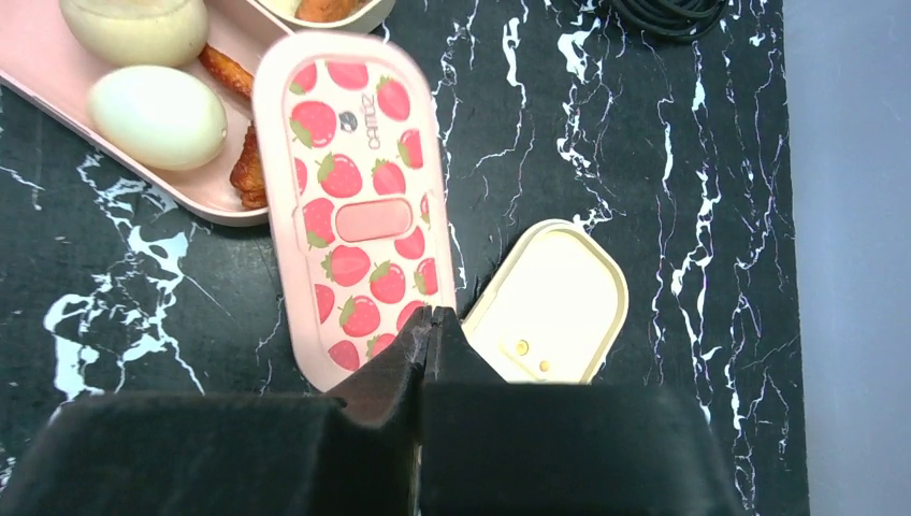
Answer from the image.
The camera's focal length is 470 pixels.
If a cover slid in from the right edge of the image, would the pink lid at (346, 123) be hidden before or after the beige oval inner lid at (545, 319)?
after
After turning the printed photo 360 degrees, which side of the beige oval inner lid at (545, 319) is the pink lid at (346, 123) on, right or left?
left
To get the beige oval inner lid at (545, 319) sharp after focusing on the pink lid at (346, 123), would the focus have to move farther out?
yes
If the image were displayed upside down on a monitor, which of the beige oval inner lid at (545, 319) or the pink lid at (346, 123) would a viewer see further down the screen?
the pink lid
